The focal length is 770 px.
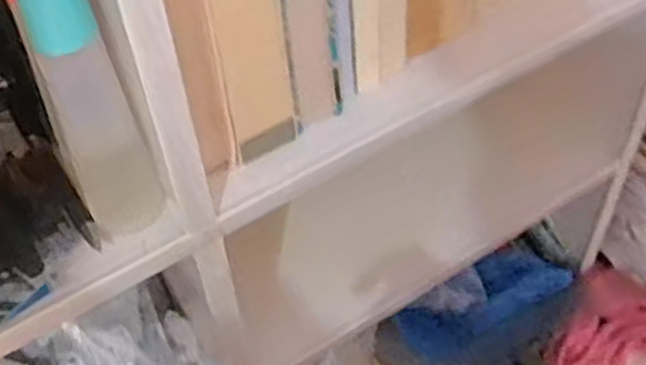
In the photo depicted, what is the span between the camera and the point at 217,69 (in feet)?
1.324

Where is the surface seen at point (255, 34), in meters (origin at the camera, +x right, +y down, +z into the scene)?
(-0.036, -0.078, 0.401)

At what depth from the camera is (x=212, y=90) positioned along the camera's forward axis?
40.9 cm

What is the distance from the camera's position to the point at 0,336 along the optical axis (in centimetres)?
40.6

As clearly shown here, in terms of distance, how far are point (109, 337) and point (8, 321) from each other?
0.242 metres

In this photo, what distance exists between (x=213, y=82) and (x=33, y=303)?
5.99 inches

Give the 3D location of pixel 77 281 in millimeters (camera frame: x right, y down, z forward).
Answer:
(-135, 53, 425)

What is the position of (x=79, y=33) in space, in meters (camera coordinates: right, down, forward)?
(-0.109, -0.066, 0.335)

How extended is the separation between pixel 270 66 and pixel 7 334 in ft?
0.650

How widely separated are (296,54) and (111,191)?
12.7 cm

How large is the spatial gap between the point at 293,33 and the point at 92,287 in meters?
0.177

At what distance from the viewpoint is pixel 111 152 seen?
40.8cm

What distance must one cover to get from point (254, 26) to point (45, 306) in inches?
7.37

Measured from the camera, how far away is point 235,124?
1.442 ft

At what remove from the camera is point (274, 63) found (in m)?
0.423

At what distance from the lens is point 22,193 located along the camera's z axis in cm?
44.9

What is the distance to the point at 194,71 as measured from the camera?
1.279 ft

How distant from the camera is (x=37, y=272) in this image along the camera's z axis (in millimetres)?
410
